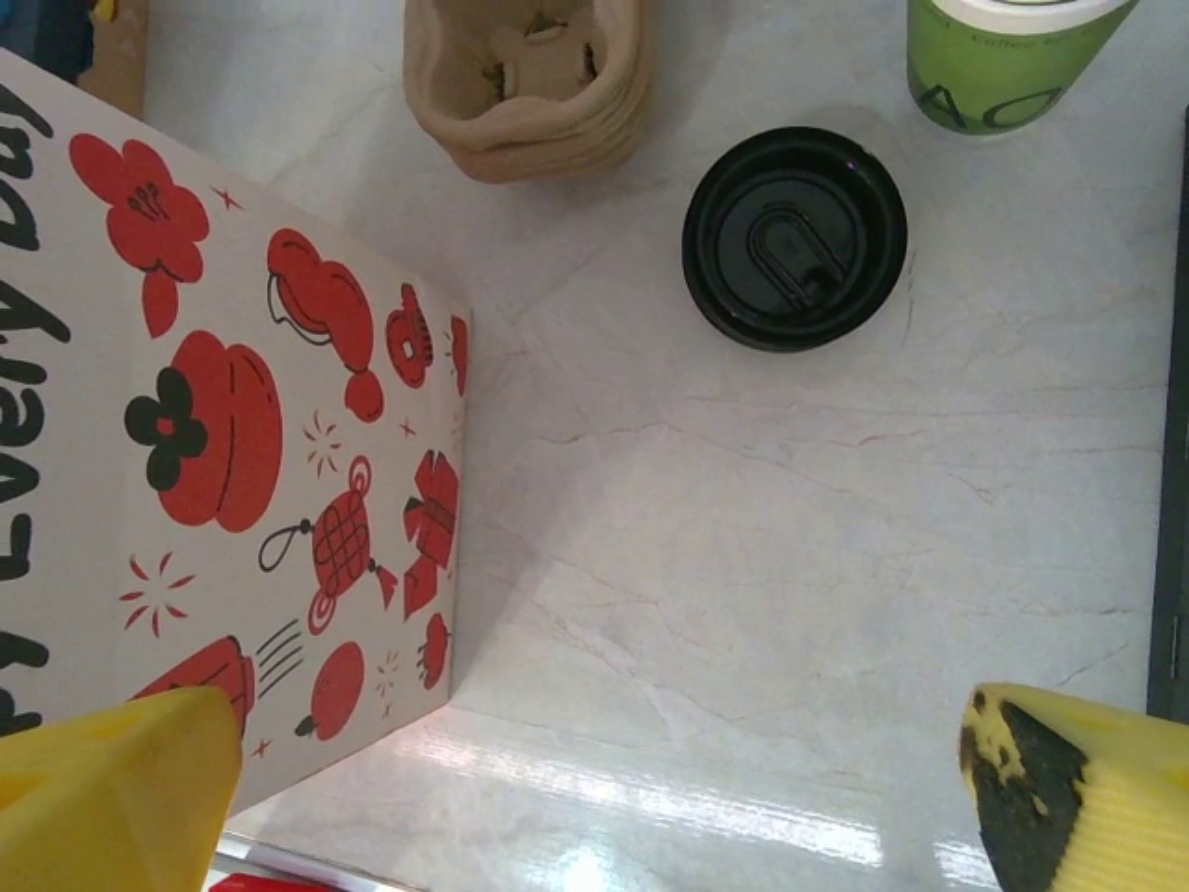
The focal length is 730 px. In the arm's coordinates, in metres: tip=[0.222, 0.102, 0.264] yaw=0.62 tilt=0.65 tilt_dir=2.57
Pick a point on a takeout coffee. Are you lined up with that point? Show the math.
Takeout coffee: pixel (796, 238)
Spot straight below the gripper: (750, 598)
Offset right in the picture: about 0.029 m
Offset up in the picture: about 0.155 m
Picture right, in the arm's axes = (cos(yaw), sin(yaw)) = (cos(0.62), sin(0.62)) = (0.814, 0.581)
Picture up, in the arm's axes = (-sin(yaw), cos(yaw)) = (-0.581, 0.814)
Move = offset right * picture right + offset up * picture up = 0.029 * (0.814, 0.581) + 0.155 * (-0.581, 0.814) = (-0.066, 0.143) m
Goal = tip + move = (0.222, 0.102) + (-0.066, 0.143) = (0.156, 0.245) m
Distance to move = sqrt((-0.066)^2 + 0.143^2) = 0.157 m
Lined up (within 0.02 m)? 0.157 >= 0.02, so no
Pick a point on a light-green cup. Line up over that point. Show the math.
Light-green cup: pixel (1015, 56)
Spot straight below the gripper: (750, 598)
Offset right in the picture: about 0.104 m
Offset up in the picture: about 0.186 m
Picture right, in the arm's axes = (cos(yaw), sin(yaw)) = (cos(0.62), sin(0.62)) = (0.814, 0.581)
Picture up, in the arm's axes = (-sin(yaw), cos(yaw)) = (-0.581, 0.814)
Move = offset right * picture right + offset up * picture up = 0.104 * (0.814, 0.581) + 0.186 * (-0.581, 0.814) = (-0.023, 0.212) m
Goal = tip + move = (0.222, 0.102) + (-0.023, 0.212) = (0.199, 0.314) m
Distance to move = sqrt((-0.023)^2 + 0.212^2) = 0.213 m
Lined up to begin with (within 0.02 m)? 0.213 >= 0.02, so no
